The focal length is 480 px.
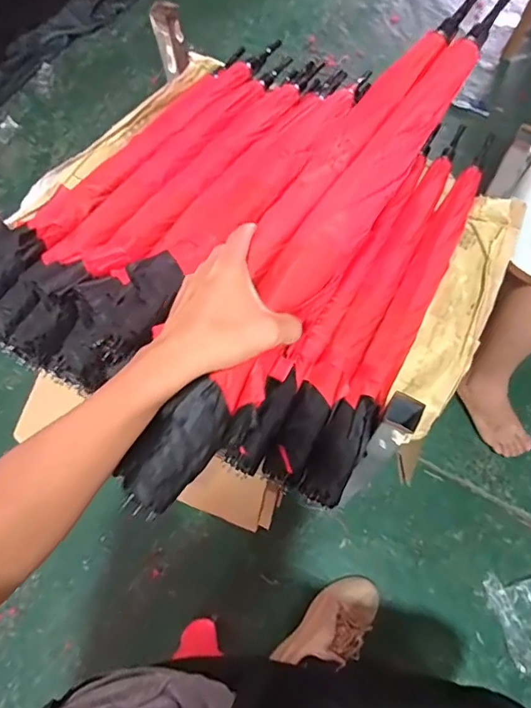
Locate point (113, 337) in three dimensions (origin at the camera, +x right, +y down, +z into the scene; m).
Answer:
(-0.146, -0.017, 0.476)

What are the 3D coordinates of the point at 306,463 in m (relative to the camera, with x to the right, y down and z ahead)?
(0.048, 0.125, 0.562)

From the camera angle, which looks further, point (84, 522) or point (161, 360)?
point (84, 522)

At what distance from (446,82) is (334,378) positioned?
34.5 cm

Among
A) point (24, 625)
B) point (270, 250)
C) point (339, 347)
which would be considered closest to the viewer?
point (270, 250)

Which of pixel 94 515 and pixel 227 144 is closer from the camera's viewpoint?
pixel 227 144

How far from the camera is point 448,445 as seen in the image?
3.739ft

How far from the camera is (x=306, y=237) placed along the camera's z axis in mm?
432

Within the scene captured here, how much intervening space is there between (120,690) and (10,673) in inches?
26.47

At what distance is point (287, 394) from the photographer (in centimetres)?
55.6

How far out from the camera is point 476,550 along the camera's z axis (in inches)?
39.86

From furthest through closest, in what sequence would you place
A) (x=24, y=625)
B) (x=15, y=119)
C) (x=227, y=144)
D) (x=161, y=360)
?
1. (x=15, y=119)
2. (x=24, y=625)
3. (x=227, y=144)
4. (x=161, y=360)

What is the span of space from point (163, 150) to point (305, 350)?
0.367 meters

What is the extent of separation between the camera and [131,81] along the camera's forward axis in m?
1.555

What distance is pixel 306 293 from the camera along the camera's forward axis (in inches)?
17.37

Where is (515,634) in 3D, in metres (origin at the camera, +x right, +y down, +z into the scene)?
(0.481, 0.536, 0.930)

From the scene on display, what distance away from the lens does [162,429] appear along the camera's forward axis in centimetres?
40.0

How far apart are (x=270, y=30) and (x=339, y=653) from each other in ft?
5.933

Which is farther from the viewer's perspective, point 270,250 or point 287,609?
point 287,609

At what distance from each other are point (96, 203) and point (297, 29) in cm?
138.3

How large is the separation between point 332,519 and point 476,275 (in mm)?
610

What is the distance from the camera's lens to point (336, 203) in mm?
443

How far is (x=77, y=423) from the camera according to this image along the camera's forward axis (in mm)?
366
